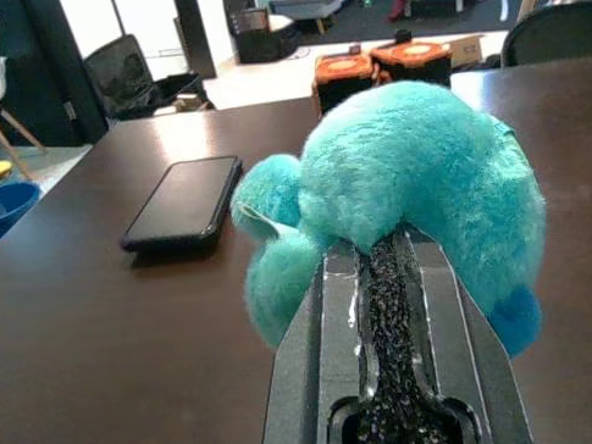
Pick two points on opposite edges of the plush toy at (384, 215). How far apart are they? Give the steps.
Real size ≈ 7.8 cm
Opposite edges: (232, 210), (544, 222)
Apparent size = √((544 − 232)² + (222 − 210)²) = 312 px
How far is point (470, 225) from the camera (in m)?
0.114
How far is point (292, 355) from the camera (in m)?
0.073
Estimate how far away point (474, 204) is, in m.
0.115
